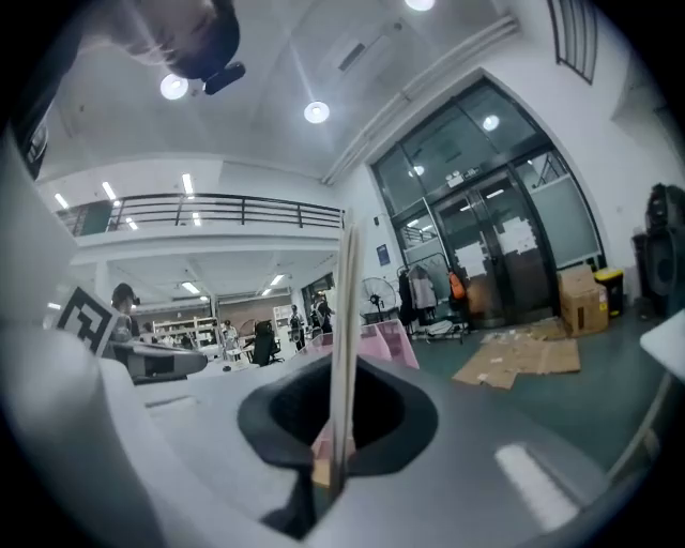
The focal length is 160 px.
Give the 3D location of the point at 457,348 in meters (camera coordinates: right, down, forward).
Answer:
(1.703, 1.120, 2.012)

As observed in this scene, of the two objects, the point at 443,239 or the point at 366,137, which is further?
the point at 366,137

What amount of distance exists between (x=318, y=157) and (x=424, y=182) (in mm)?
2910

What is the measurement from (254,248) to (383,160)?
3899mm

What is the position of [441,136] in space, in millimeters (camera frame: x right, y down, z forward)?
(2070, -2934, 2502)

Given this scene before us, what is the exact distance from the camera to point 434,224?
284.2 centimetres

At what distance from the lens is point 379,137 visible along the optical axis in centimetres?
331.6

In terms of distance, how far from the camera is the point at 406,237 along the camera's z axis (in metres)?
3.483

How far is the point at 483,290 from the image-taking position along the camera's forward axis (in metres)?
2.250

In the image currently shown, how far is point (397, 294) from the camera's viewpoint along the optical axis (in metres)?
3.352

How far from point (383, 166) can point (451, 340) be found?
435.9 centimetres

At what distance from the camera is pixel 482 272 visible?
2256mm

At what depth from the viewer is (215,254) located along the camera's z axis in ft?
7.790

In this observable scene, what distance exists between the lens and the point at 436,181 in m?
2.815

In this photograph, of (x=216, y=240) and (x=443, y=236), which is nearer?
(x=216, y=240)

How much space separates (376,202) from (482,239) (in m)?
2.375
